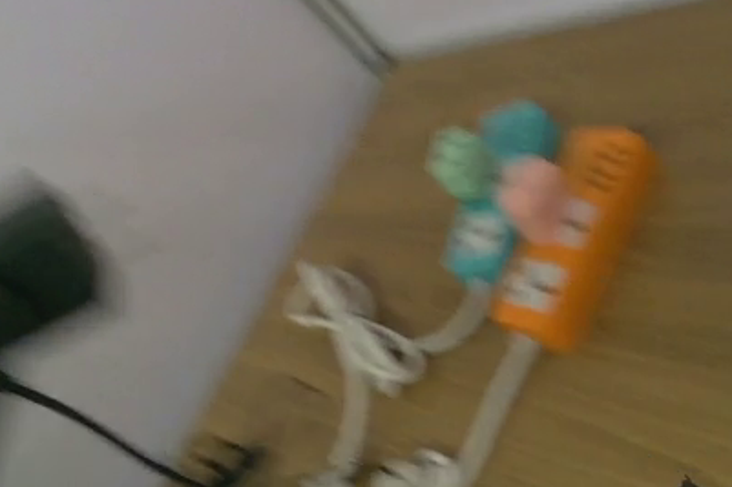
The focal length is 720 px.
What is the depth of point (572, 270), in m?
0.461
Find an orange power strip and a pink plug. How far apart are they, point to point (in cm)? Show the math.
Orange power strip: at (555, 281), depth ≈ 46.4 cm
Pink plug: at (532, 192), depth ≈ 46.3 cm
Difference in the image plane ≈ 6.0 cm
Depth difference = 46.4 - 46.3 = 0.1 cm
Total distance = √(difference in the image plane² + depth difference²) = √(6.0² + 0.1²) = 6.0 cm
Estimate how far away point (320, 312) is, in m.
0.662
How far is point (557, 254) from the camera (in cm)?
47.5
